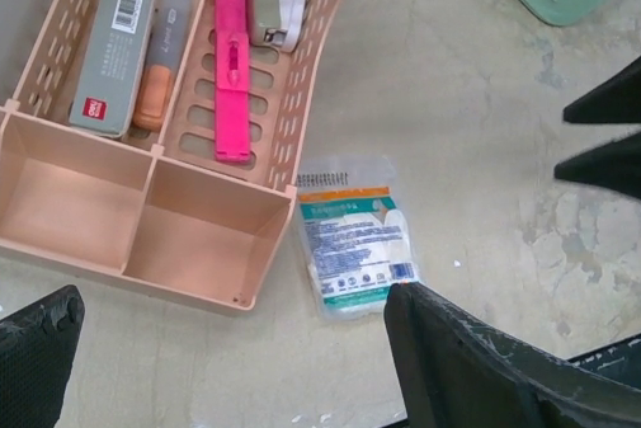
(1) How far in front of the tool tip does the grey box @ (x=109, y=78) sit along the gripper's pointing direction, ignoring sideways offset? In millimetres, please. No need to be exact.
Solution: 205 mm
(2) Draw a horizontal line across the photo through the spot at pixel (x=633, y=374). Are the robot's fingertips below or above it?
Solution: Above
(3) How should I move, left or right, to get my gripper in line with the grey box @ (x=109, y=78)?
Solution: Left
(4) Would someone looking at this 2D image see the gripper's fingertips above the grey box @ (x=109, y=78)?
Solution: No
